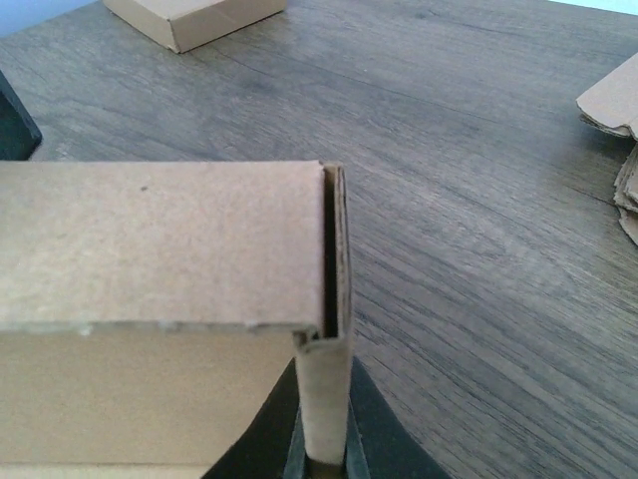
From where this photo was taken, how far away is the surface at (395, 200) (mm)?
229 mm.

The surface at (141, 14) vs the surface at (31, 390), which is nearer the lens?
The surface at (31, 390).

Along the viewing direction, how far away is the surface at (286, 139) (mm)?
275 mm.

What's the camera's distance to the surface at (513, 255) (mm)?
197 mm.

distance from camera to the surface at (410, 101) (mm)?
293 mm.

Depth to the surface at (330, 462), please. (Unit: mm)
68 mm.

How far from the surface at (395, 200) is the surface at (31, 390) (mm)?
186 mm.

